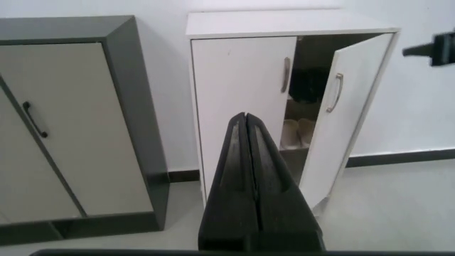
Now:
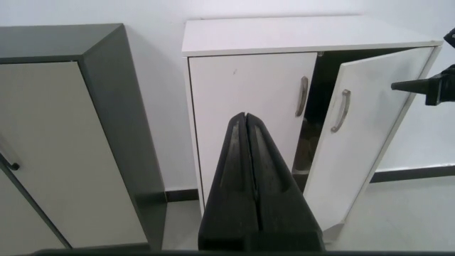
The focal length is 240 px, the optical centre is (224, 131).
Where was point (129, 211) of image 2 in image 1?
[139, 181]
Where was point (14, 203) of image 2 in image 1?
[40, 171]
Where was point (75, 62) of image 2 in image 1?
[99, 44]
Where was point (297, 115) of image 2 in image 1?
[282, 91]
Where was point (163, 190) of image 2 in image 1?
[166, 171]
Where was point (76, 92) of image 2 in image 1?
[99, 69]
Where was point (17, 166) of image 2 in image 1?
[45, 135]
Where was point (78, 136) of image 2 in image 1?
[98, 109]
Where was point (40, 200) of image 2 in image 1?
[62, 168]
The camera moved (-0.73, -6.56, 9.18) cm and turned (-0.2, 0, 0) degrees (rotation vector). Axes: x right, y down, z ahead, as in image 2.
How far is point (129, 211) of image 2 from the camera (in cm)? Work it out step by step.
Match in image 1: (139, 181)
Lens distortion: small
Without the rotation = (139, 181) rotated by (0.2, 0, 0) degrees = (139, 180)
Shift in y = 180 − 211 = -31 px
Pixels from centre = 180 − 131 = 49 px
Depth = (focal length × move down − pixels from centre × move ahead) ÷ shift = (240 × (-6.56) − 49 × 9.18) ÷ (-31) = (-1574.4 − 449.82) ÷ (-31) = -2024.22 ÷ (-31) = 65.3 cm
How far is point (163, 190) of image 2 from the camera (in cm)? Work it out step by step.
Match in image 1: (166, 171)
Lens distortion: small
Without the rotation = (166, 171) rotated by (0.2, 0, 0) degrees = (166, 170)
Shift in y = 170 − 190 = -20 px
Pixels from centre = 170 − 131 = 39 px
Depth = (focal length × move down − pixels from centre × move ahead) ÷ shift = (240 × (-6.56) − 39 × 9.18) ÷ (-20) = (-1574.4 − 358.02) ÷ (-20) = -1932.42 ÷ (-20) = 96.6 cm
